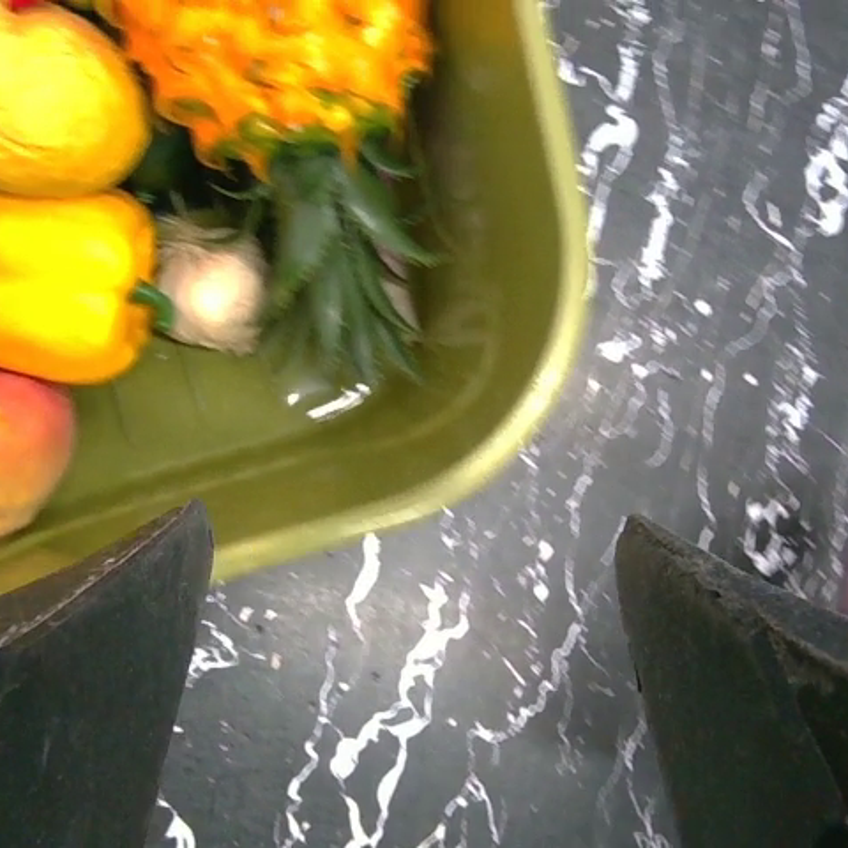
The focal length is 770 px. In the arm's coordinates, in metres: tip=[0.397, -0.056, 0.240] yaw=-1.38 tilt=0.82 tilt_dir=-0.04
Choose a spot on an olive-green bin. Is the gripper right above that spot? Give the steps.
Olive-green bin: at (497, 325)
Where the gripper would land: (340, 461)
Offset right in the picture ≈ 0.047 m
Offset up in the picture ≈ 0.045 m
Picture right, in the arm's axes = (cos(yaw), sin(yaw)) = (cos(-1.38), sin(-1.38)) = (0.190, -0.982)
Picture up, in the arm's axes = (-sin(yaw), cos(yaw)) = (0.982, 0.190)
Move = offset right × picture right + offset up × picture up = 0.047 × (0.190, -0.982) + 0.045 × (0.982, 0.190) = (0.053, -0.038) m
New position = tip + move = (0.397, -0.056) + (0.053, -0.038) = (0.450, -0.094) m
Length of the move = √(0.053² + (-0.038)²) = 0.065 m
Lined up (within 0.02 m)? 0.065 ≥ 0.02, so no
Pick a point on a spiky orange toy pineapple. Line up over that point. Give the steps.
Spiky orange toy pineapple: at (285, 75)
Where the gripper would land: (340, 461)
Offset right in the picture ≈ -0.018 m
Offset up in the picture ≈ 0.113 m
Picture right, in the arm's axes = (cos(yaw), sin(yaw)) = (cos(-1.38), sin(-1.38)) = (0.190, -0.982)
Picture up, in the arm's axes = (-sin(yaw), cos(yaw)) = (0.982, 0.190)
Move = offset right × picture right + offset up × picture up = -0.018 × (0.190, -0.982) + 0.113 × (0.982, 0.190) = (0.108, 0.039) m
New position = tip + move = (0.397, -0.056) + (0.108, 0.039) = (0.505, -0.017) m
Length of the move = √(0.108² + 0.039²) = 0.115 m
Lined up before moving (within 0.02 m)? 0.115 ≥ 0.02, so no
